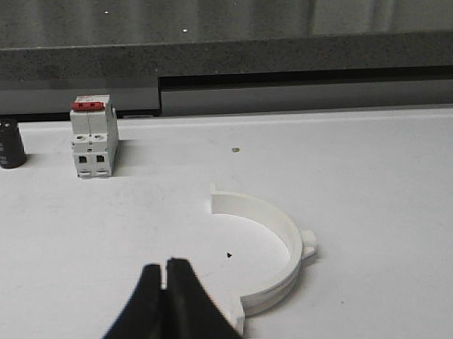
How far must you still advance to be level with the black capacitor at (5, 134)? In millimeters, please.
353 millimeters

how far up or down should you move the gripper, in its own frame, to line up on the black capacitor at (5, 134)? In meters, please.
down by 0.057 meters

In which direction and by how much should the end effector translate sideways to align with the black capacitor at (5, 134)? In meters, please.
left by 0.166 meters

